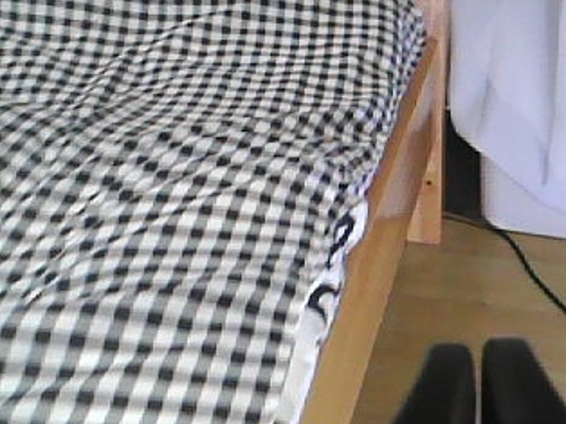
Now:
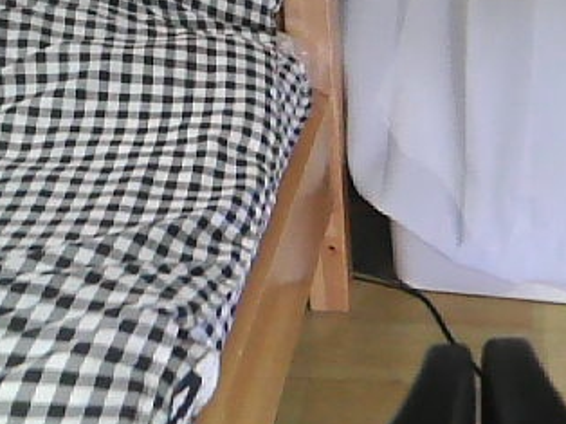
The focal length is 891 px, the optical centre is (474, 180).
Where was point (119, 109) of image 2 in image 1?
[276, 29]
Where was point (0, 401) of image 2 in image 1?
[218, 209]
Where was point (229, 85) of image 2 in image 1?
[365, 15]
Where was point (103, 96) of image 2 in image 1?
[263, 18]
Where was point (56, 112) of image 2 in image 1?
[226, 29]
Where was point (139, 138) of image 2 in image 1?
[293, 52]
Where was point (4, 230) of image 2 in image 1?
[195, 109]
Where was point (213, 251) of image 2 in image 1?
[356, 139]
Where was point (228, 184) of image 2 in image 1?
[365, 91]
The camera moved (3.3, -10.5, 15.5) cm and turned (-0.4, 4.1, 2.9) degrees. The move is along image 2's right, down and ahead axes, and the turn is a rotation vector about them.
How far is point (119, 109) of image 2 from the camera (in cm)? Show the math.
In image 1: (276, 29)
Lens distortion: small
Corrected for the turn = (276, 29) rotated by (0.4, -4.1, -2.9) degrees = (200, 32)
Shift in x = 200 - 119 = 81 px
Pixels from centre = 200 - 474 = -274 px
Depth = (focal length · move right - pixels from centre · move ahead) / shift = (891 · 3.3 - (-274) · 15.5) / 81 = (2940.3 - (-4247)) / 81 = 7187.3 / 81 = 88.7 cm
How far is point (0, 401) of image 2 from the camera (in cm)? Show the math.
In image 1: (218, 209)
Lens distortion: small
Corrected for the turn = (218, 209) rotated by (0.4, -4.1, -2.9) degrees = (149, 218)
Shift in y = 218 - 401 = -183 px
Pixels from centre = 218 - 180 = 38 px
Depth = (focal length · move down - pixels from centre · move ahead) / shift = (891 · (-10.5) - 38 · 15.5) / (-183) = (-9355.5 - 589) / (-183) = -9944.5 / (-183) = 54.3 cm
